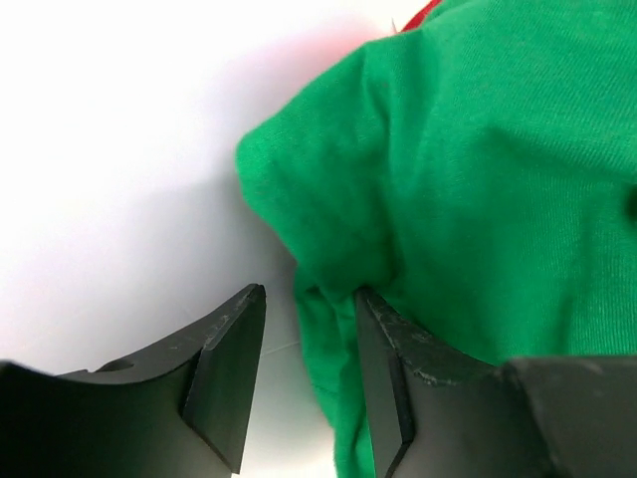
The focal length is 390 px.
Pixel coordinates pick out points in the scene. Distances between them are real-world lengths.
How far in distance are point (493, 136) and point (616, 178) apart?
1.06 inches

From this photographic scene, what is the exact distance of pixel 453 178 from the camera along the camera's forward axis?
10.3 cm

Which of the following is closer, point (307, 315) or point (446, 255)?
point (446, 255)

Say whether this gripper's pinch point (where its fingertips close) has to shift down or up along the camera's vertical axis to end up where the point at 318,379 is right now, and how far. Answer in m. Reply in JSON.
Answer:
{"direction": "down", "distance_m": 0.040}

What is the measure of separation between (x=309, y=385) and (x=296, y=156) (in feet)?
0.343

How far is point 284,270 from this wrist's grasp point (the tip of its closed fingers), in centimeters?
1.4

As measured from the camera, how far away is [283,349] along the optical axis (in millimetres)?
164

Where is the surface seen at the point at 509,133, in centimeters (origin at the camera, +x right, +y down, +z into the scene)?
(4.4, -2.6, 9.0)

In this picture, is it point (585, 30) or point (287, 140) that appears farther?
point (287, 140)

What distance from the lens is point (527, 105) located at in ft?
0.288

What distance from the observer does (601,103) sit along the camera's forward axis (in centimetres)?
8.1

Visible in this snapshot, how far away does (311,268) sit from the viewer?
0.448 feet

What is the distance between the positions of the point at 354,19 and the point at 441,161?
0.090 meters

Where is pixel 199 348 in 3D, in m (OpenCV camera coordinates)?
(-0.029, 0.025, 0.093)

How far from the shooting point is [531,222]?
0.096 metres

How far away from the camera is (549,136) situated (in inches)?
3.35

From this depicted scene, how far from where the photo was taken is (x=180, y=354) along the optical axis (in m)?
0.086

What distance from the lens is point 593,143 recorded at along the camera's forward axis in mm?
81

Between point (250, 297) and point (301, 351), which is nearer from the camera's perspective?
point (250, 297)

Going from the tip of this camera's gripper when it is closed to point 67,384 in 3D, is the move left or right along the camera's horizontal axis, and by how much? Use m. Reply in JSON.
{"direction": "left", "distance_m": 0.025}

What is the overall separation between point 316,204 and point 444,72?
0.054 metres

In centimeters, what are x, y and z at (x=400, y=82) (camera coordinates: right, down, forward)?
(2.3, -4.6, 11.0)

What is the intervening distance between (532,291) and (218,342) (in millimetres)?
82

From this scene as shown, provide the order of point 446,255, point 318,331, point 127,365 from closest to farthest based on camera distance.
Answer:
point 127,365 → point 446,255 → point 318,331

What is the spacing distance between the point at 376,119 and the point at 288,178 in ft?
0.108

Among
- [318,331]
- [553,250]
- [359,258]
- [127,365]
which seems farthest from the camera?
[318,331]

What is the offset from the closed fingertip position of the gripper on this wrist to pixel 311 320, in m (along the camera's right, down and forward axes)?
(0.002, 0.014, 0.006)
